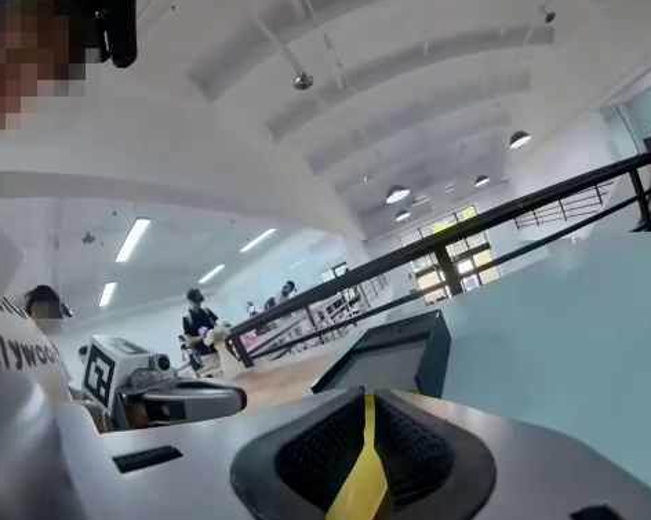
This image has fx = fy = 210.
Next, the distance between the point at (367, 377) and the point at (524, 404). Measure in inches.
9.2
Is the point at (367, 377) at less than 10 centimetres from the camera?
No
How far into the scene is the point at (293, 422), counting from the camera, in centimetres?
6.7
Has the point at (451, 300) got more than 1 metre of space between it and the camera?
No
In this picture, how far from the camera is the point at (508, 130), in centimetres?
361.1
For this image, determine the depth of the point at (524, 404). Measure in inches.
5.4
